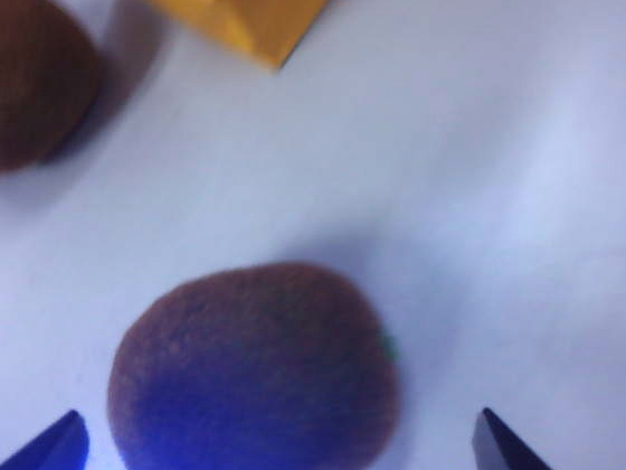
Input: What's the depth of the spot at pixel 310,162 in this frame?
(A) 0.17 m
(B) 0.09 m
(C) 0.34 m
(D) 0.65 m
Output: A
Input: is the spot at pixel 140,326 closer than 0.2 m to the camera
(A) Yes
(B) No
Output: A
Input: Give an estimate of the distance between the spot at pixel 26,196 and the spot at pixel 310,162.
(A) 0.12 m
(B) 0.07 m
Output: A
Input: How far into the scene is the spot at pixel 353,322, counting from the camera?
(A) 0.12 m
(B) 0.18 m
Output: A
Input: How far into the scene is the spot at pixel 267,156, counting from the camera?
(A) 0.38 m
(B) 0.81 m
(C) 0.18 m
(D) 0.09 m
Output: C
